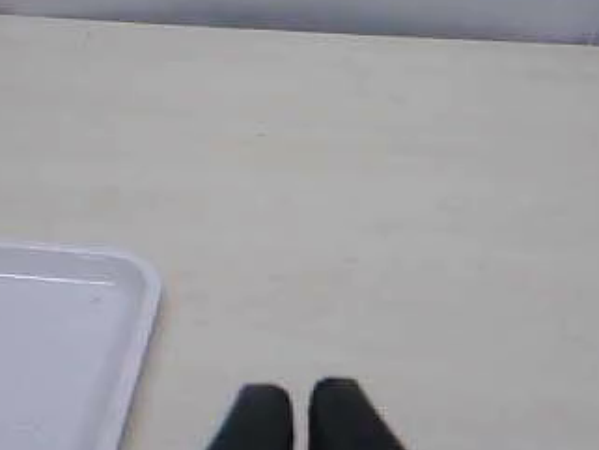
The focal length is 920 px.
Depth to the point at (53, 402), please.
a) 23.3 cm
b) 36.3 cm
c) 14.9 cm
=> b
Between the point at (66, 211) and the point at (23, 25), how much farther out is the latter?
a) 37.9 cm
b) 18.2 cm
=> b
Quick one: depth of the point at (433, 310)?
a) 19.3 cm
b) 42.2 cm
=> b
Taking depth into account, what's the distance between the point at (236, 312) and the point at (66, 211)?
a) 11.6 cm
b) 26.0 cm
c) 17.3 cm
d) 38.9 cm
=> a
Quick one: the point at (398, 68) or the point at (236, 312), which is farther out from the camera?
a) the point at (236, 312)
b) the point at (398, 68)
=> b
